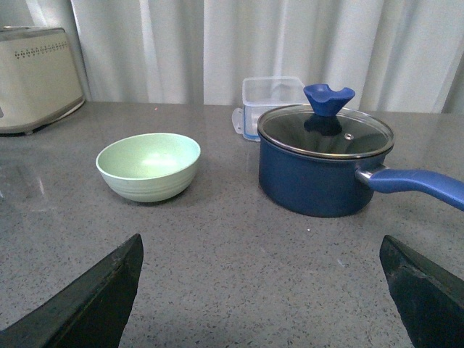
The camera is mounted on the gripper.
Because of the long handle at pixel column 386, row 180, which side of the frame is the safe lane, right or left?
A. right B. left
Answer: B. left
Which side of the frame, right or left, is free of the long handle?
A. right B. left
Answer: B. left
